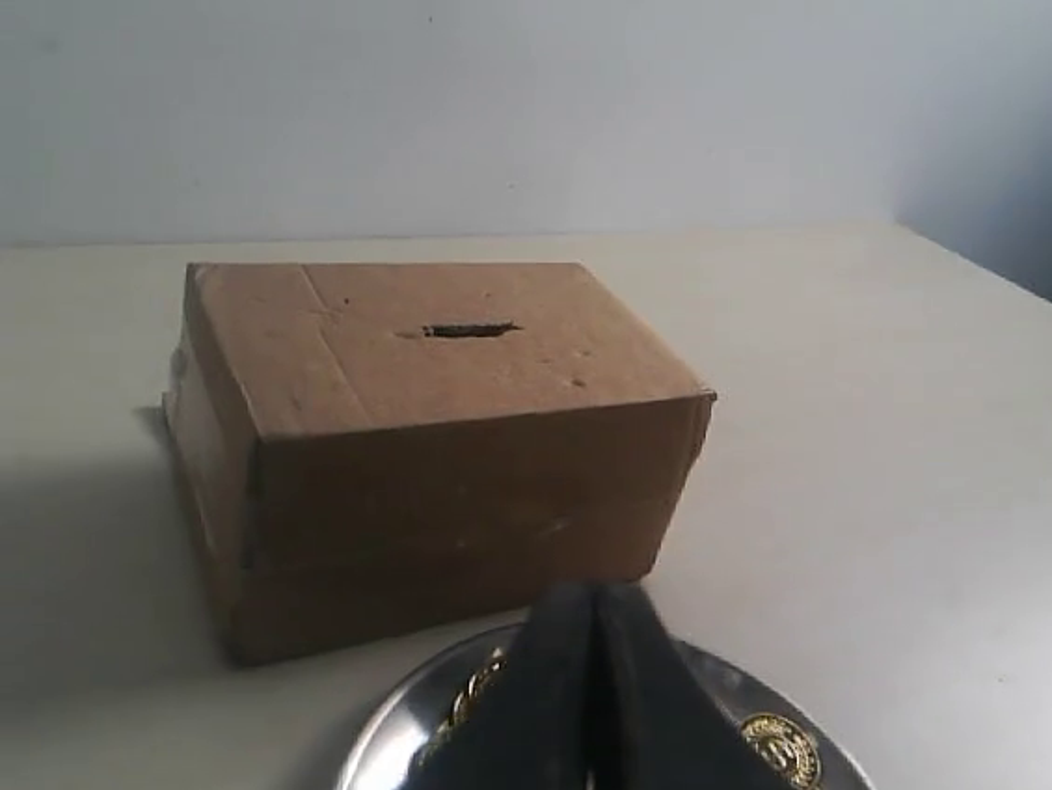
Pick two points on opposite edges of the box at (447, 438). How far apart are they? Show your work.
Physical size ≈ 16.3 cm
Opposite edges: (409, 263), (486, 612)
Size in pixels = √((486 − 409)² + (612 − 263)²) = 357 px
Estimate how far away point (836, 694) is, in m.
0.40
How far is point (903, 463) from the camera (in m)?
0.59
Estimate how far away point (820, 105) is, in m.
0.90
